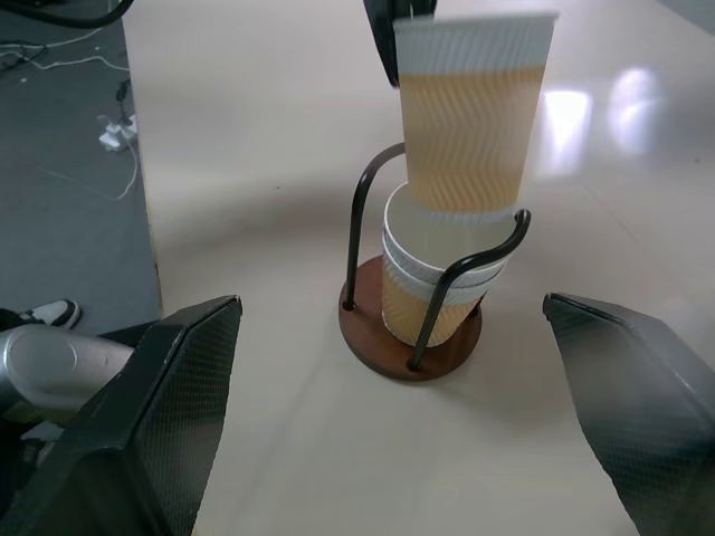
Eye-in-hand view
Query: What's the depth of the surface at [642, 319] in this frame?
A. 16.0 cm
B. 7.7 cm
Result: B
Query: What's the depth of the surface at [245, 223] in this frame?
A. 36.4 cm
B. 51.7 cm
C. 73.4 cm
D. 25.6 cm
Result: A
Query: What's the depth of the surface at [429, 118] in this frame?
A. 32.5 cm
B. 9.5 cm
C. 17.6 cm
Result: C
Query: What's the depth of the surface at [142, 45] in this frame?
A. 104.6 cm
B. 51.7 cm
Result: B
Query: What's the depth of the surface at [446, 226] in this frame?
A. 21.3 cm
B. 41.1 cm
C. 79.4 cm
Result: A
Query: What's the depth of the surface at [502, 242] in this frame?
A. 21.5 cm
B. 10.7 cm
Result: A
